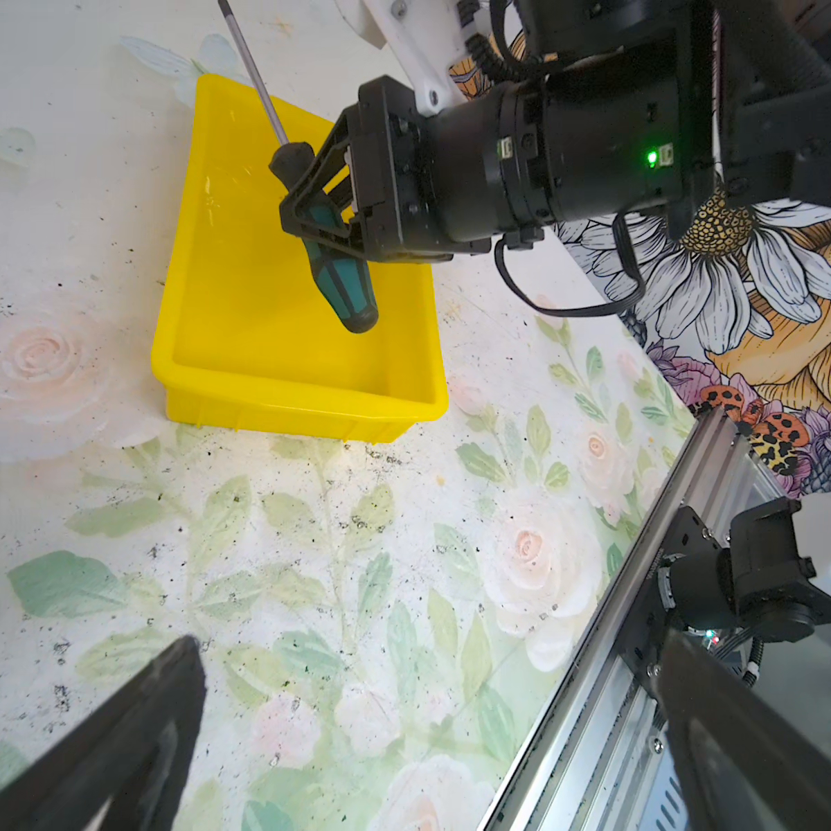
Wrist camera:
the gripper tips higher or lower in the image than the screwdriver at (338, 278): lower
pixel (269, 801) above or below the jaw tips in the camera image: below
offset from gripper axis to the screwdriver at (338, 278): 5.4 centimetres left, then 2.6 centimetres up
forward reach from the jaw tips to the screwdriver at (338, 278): 21.2 centimetres
